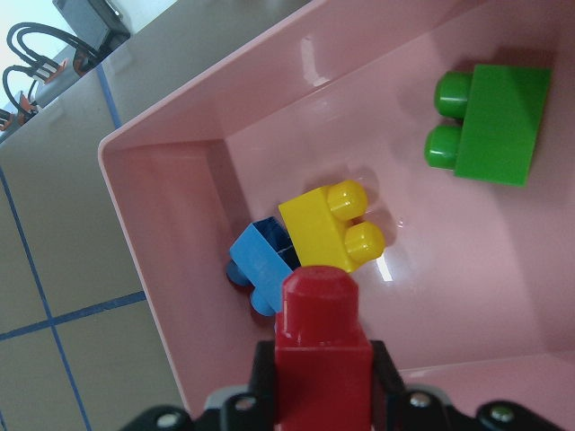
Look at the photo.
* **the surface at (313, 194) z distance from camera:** 11.5 inches.
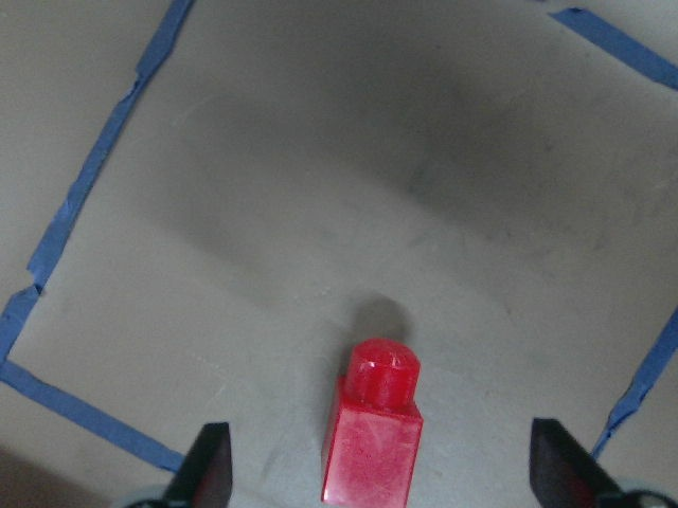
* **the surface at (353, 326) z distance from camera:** 8.0 inches.
